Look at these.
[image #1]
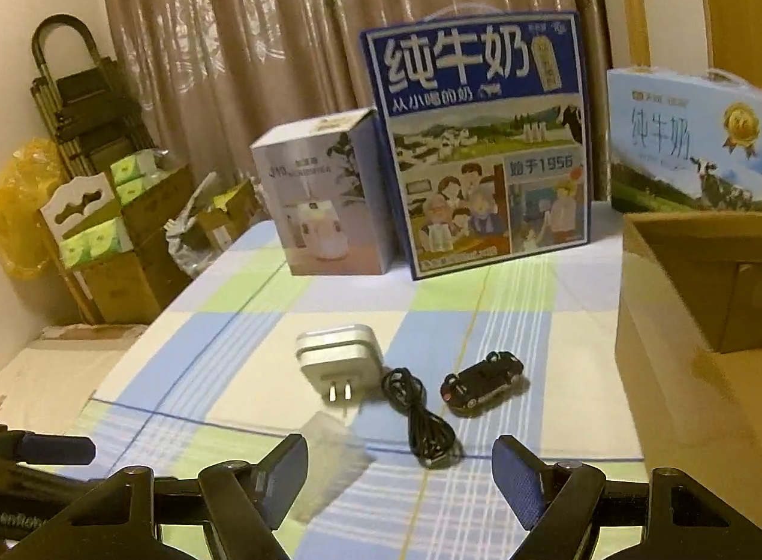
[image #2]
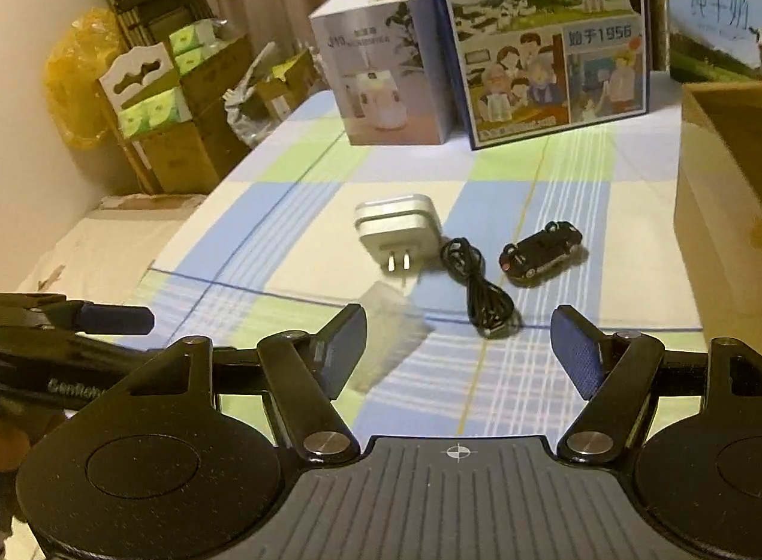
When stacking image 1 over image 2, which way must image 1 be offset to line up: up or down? Up
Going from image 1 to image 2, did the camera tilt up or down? Down
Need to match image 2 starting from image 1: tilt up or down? Down
